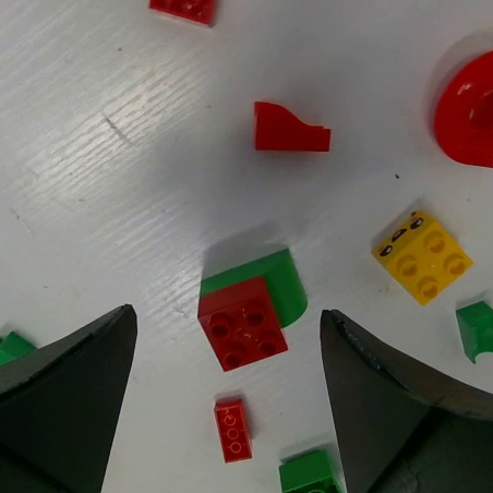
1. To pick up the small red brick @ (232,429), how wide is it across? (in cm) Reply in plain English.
A grasp on the small red brick @ (232,429) requires a jaw opening of about 1.8 cm.
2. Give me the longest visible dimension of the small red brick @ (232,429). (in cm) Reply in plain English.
At its longest, the small red brick @ (232,429) measures roughly 3.7 cm.
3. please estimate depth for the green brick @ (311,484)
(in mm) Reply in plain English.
From the viewpoint of this photo, the green brick @ (311,484) is 253 mm away.
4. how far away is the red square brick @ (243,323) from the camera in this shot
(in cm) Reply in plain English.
The distance from the camera to the red square brick @ (243,323) is 18.7 cm.
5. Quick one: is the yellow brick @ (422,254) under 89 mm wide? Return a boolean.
True
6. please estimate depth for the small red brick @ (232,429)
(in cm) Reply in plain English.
The depth of the small red brick @ (232,429) is 24.1 cm.
